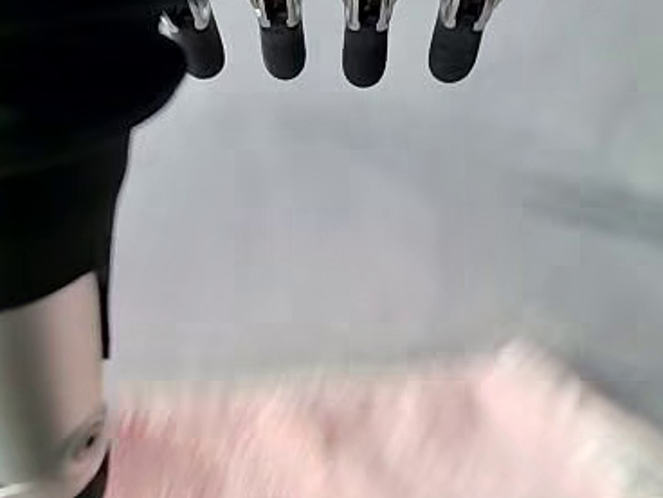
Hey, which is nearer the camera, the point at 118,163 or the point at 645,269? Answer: The point at 118,163.
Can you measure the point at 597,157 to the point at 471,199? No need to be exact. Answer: 3 inches.
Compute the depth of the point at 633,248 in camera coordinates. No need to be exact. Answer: 13 inches.
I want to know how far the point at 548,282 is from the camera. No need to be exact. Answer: 12 inches.
